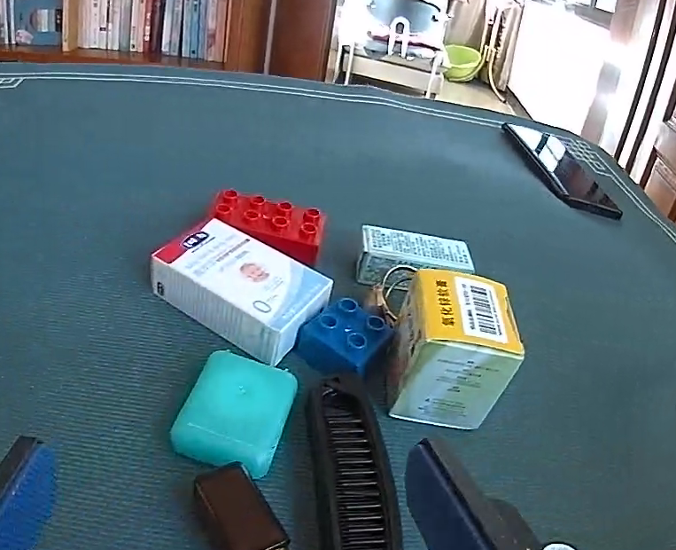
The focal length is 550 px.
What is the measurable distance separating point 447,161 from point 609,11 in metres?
2.865

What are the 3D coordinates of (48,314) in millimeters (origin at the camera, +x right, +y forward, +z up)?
(-136, 232, -18)

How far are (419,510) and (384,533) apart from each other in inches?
3.35

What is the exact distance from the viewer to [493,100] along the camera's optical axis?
12.775ft

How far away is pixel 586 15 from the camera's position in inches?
111.88

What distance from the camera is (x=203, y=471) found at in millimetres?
191

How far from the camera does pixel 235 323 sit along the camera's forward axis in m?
0.237

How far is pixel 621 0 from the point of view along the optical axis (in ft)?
3.921

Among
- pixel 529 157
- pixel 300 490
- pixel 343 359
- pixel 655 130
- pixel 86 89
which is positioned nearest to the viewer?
pixel 300 490

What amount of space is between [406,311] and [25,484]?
183 millimetres

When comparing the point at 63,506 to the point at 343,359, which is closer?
the point at 63,506

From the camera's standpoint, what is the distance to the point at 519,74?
3.992 meters

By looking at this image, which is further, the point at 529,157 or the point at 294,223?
the point at 529,157

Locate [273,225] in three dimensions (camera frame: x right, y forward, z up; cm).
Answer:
(-3.4, 29.0, 2.6)

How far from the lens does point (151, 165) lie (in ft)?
1.178

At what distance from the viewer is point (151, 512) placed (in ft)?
0.564

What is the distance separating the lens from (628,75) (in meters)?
1.089

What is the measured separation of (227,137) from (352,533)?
32.6 cm

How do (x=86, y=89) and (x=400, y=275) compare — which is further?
(x=86, y=89)

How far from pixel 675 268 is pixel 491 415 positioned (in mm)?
297

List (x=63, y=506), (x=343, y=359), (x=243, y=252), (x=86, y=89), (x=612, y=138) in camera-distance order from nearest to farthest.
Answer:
(x=63, y=506)
(x=343, y=359)
(x=243, y=252)
(x=86, y=89)
(x=612, y=138)

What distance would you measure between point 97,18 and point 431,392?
3.987ft

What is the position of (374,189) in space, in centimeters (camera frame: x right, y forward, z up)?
(2.7, 39.1, 6.1)
